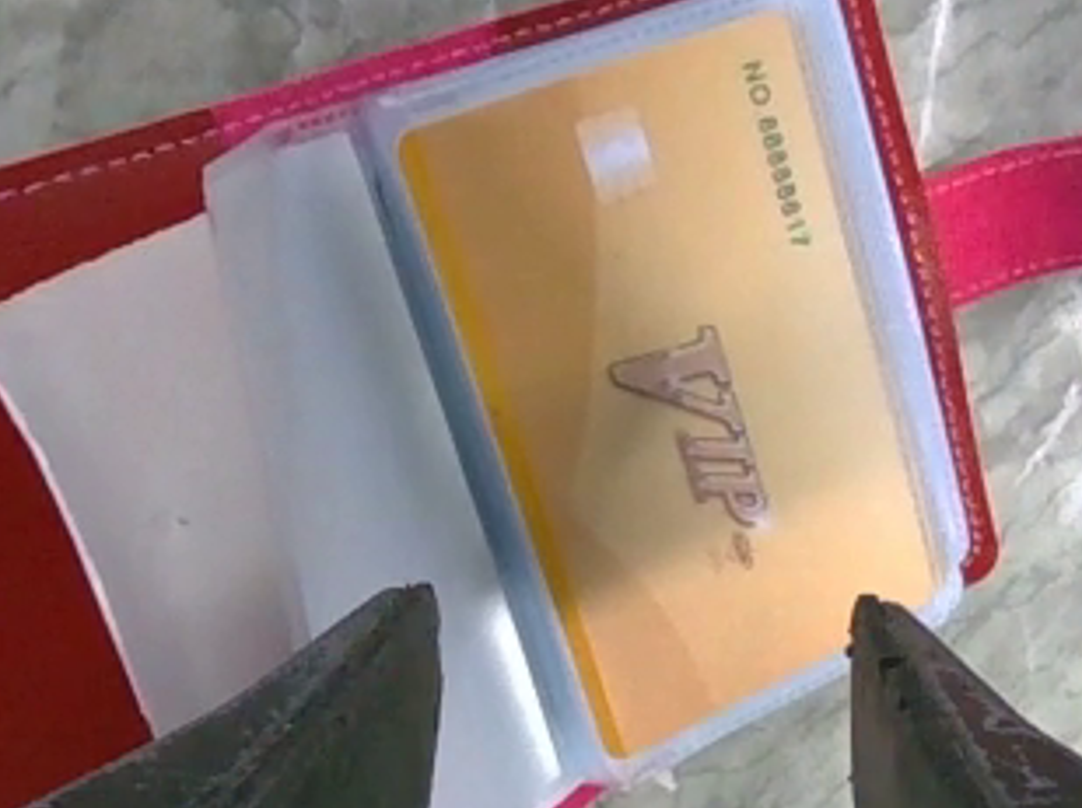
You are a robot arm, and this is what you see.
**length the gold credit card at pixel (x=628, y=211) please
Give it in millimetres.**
Roughly 85 millimetres.

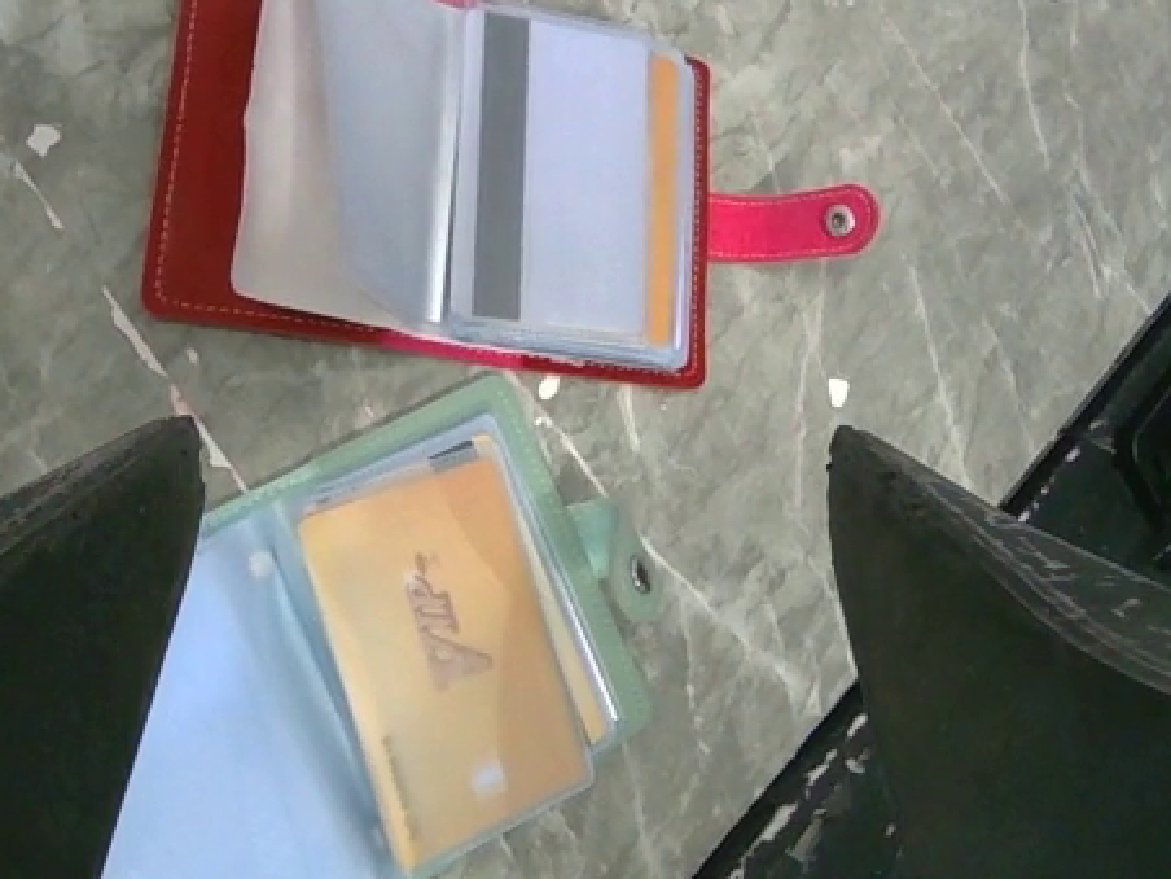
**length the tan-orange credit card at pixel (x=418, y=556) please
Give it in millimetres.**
Roughly 89 millimetres.

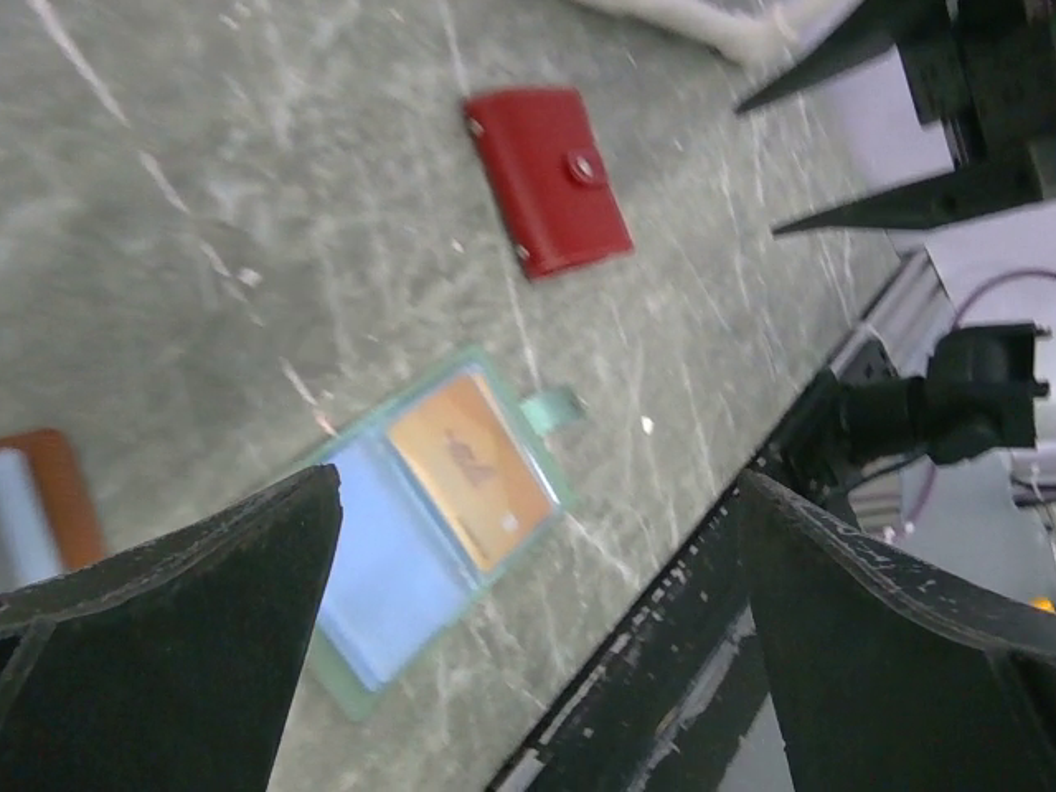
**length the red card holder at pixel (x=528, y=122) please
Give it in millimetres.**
Roughly 105 millimetres.

